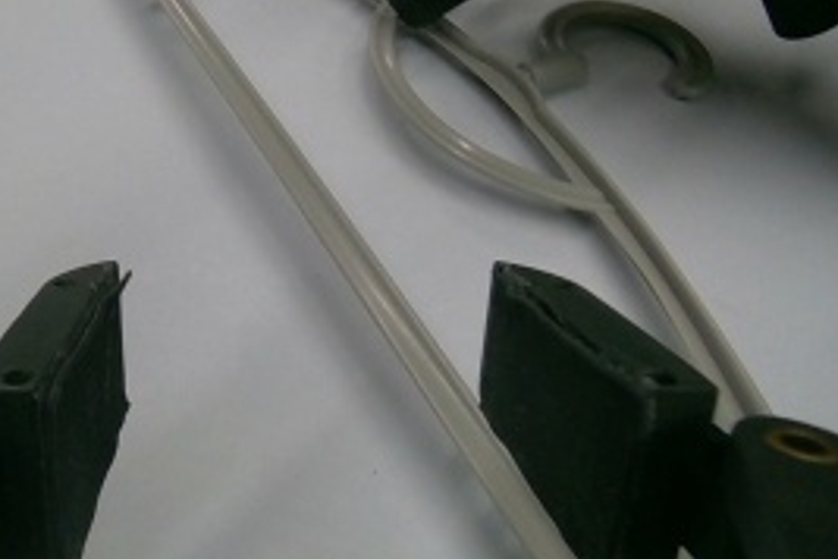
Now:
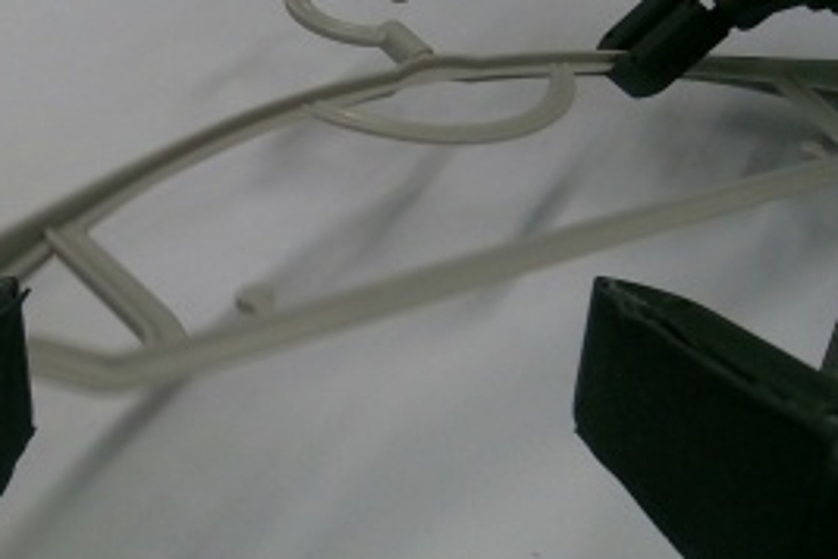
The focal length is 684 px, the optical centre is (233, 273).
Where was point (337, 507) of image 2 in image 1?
[417, 420]
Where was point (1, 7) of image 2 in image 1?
out of view
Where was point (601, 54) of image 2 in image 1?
moved
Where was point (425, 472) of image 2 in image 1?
hidden
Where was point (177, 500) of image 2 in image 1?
[218, 389]
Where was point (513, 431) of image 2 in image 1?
hidden
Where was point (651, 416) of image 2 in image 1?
on the gripper
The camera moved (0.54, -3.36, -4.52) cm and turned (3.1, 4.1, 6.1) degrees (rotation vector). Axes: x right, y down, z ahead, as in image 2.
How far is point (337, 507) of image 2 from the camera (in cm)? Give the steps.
Match in image 1: (417, 420)
Lens distortion: small
With the camera's turn undone = (417, 420) rotated by (-3.1, -4.1, -6.1) degrees = (384, 438)
Disparity in y = 438 − 507 = -69 px
Pixels from centre = 438 − 273 = 165 px
Depth = (focal length × move down − pixels from centre × move ahead) / disparity = (684 × (-3.36) − 165 × (-4.52)) / (-69) = (-2298.24 − (-745.8)) / (-69) = -1552.44 / (-69) = 22.5 cm
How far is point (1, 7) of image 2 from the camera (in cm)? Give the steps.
Match in image 1: out of view, so can't triangulate
Depth ≈ 41.2 cm
